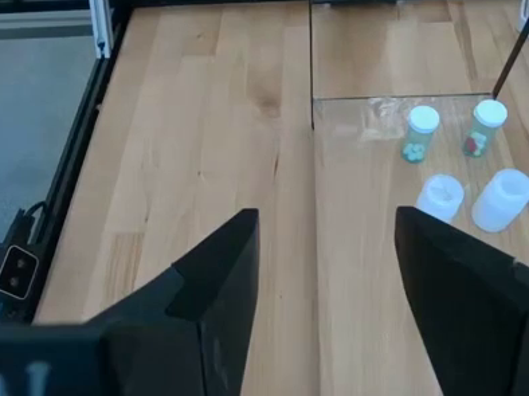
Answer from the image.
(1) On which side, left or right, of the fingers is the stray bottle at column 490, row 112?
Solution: right
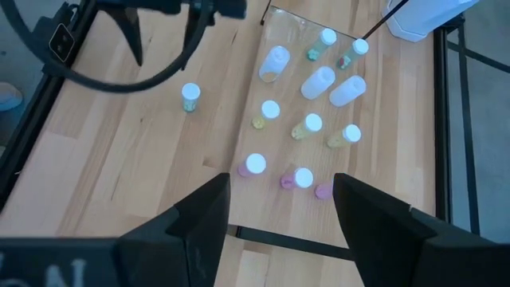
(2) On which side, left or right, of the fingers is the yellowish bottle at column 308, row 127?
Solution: right
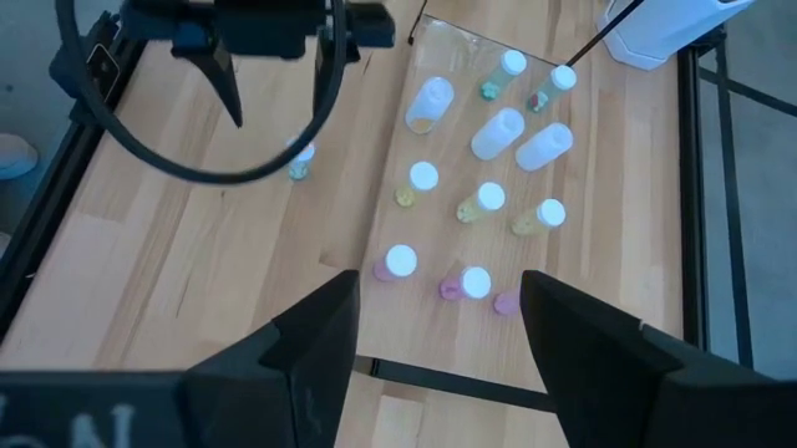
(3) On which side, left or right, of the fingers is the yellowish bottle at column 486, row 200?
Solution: right
